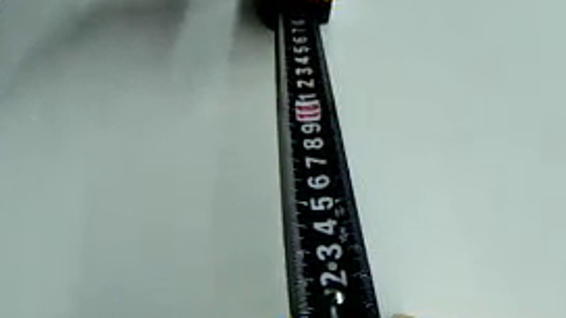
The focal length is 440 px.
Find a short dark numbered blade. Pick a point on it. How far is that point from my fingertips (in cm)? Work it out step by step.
Where the fingertips would meet: pixel (361, 313), depth: about 12.5 cm
Short dark numbered blade: pixel (333, 304), depth: about 12.0 cm
Ahead = object depth - fingertip depth = 12.0 - 12.5 = -0.5 cm
Right of the fingertips: about -0.8 cm
Down from the fingertips: about -0.6 cm
Distance = sqrt(ahead^2 + right^2 + down^2) = sqrt((-0.5)^2 + (-0.8)^2 + (-0.6)^2) = 1.1 cm
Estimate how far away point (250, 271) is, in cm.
14.1
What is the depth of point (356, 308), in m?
0.119
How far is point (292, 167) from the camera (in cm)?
16.3
